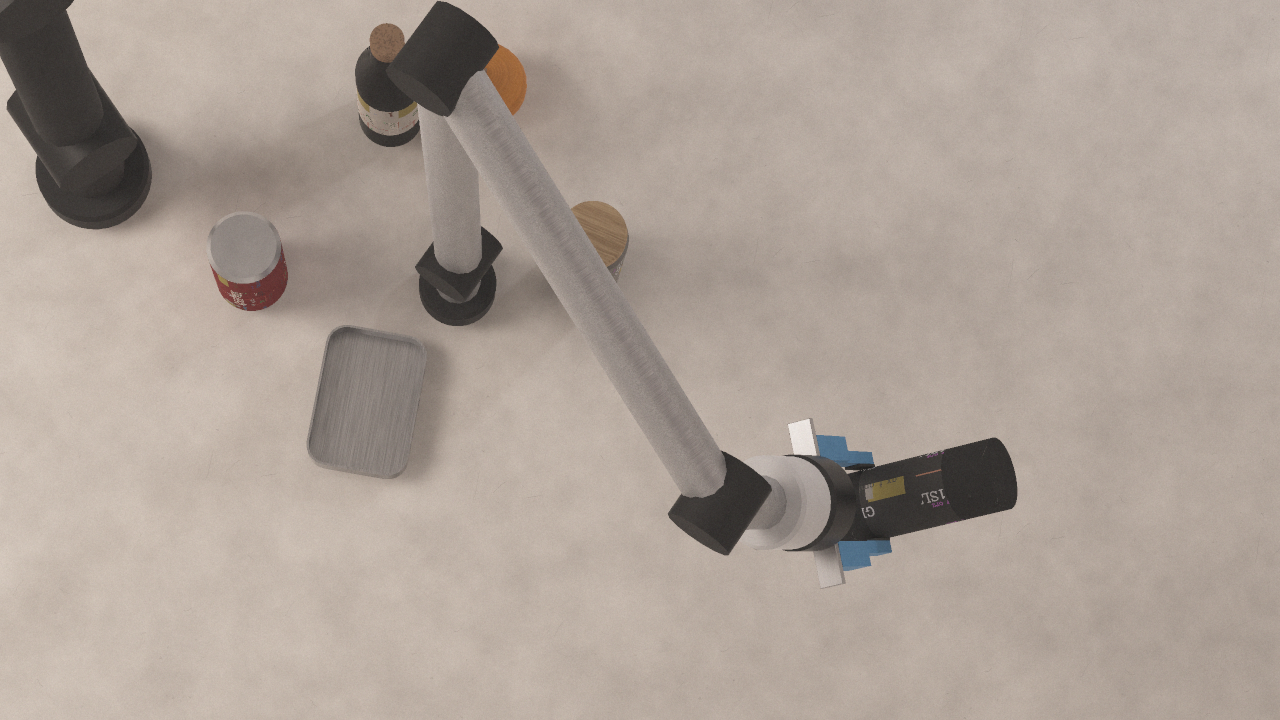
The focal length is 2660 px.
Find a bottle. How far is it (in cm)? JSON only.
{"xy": [932, 490], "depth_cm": 215.5}
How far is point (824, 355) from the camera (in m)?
2.496
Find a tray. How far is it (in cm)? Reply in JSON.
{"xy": [366, 402], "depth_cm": 245.0}
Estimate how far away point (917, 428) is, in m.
2.489
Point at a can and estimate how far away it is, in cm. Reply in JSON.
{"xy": [247, 260], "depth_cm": 234.6}
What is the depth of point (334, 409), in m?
2.447
